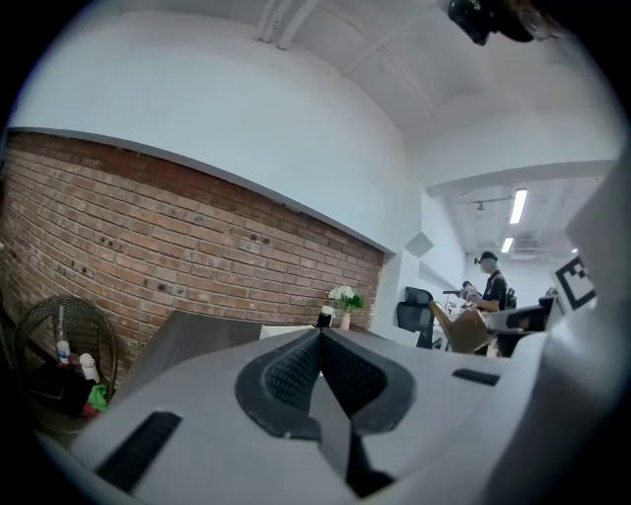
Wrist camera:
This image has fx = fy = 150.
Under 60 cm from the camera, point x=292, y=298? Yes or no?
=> No.
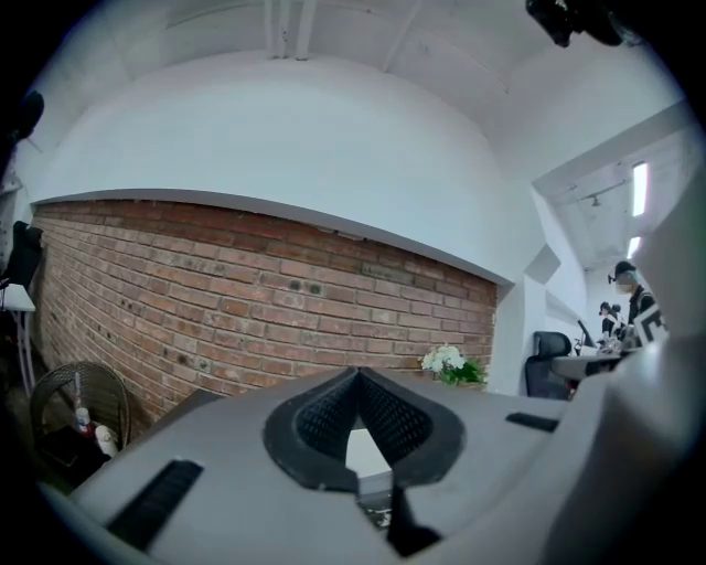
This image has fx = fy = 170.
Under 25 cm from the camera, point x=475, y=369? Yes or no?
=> No.
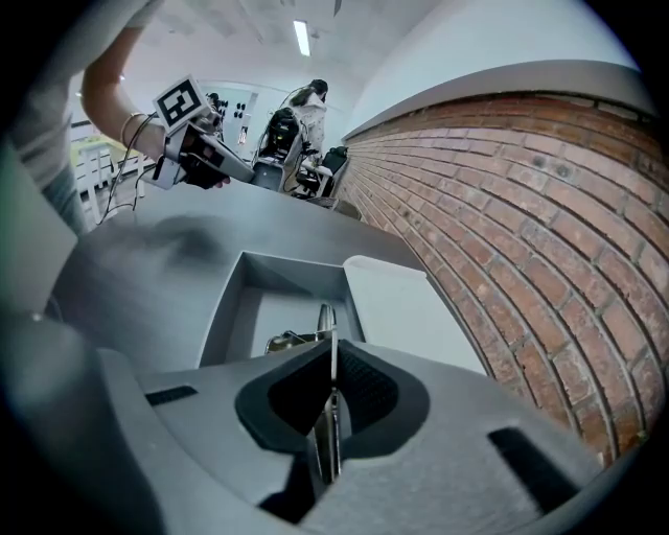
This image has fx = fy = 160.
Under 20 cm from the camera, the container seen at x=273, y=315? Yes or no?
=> Yes.
